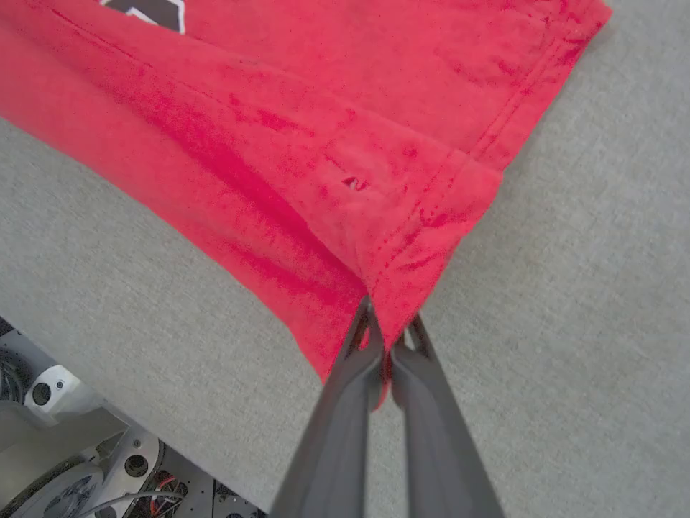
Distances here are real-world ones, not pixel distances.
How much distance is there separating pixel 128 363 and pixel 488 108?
0.237 m

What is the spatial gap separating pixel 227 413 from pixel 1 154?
0.631 ft

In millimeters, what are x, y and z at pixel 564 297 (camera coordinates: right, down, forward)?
(109, 19, 164)

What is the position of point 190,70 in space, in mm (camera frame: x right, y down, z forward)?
(-75, -92, 180)

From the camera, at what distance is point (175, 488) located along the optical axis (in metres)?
0.444

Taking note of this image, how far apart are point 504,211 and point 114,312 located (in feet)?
0.712

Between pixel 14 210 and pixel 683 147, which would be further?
pixel 14 210

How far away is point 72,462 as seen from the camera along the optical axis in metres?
0.367

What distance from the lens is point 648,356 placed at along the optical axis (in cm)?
15.9

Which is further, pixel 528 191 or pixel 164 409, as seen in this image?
pixel 164 409

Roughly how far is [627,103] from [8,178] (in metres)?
0.338

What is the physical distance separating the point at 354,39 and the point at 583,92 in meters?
0.120

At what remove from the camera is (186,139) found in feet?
0.593

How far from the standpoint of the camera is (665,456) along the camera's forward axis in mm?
159

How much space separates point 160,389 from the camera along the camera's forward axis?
212 mm

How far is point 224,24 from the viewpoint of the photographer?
18.7 cm

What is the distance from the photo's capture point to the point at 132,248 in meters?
0.200

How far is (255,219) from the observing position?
0.174m

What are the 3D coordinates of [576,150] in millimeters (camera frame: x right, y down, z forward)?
(116, -55, 164)

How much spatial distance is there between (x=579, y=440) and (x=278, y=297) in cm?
16.8

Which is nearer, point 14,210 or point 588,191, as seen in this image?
point 588,191
